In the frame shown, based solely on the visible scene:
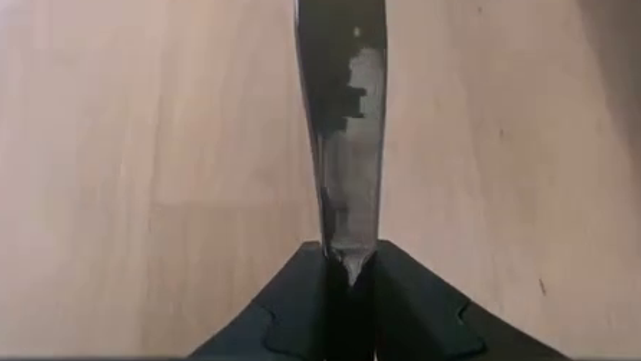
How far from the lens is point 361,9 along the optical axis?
0.088 metres

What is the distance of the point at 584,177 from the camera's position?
143 millimetres

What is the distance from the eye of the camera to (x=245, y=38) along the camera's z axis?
0.504 ft

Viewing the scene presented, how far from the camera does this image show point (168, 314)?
0.118m

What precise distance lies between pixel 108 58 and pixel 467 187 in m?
0.118

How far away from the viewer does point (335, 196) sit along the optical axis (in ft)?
0.286

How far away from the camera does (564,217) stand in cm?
13.8

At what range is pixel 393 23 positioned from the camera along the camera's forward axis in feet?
0.526

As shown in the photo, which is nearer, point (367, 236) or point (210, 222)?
point (367, 236)

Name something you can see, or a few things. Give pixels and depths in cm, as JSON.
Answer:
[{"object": "knife", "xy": [339, 92], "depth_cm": 8.8}]

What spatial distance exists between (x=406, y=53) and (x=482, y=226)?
6.1 centimetres

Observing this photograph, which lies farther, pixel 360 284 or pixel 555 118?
pixel 555 118

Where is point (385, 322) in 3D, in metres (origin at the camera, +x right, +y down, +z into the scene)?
(0.012, 0.027, 0.088)

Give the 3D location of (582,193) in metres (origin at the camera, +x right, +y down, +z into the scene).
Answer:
(0.078, 0.004, 0.142)

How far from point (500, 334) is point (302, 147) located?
87 millimetres

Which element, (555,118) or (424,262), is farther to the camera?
(555,118)

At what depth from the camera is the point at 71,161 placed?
0.435 feet

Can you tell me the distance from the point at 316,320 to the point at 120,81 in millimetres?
107
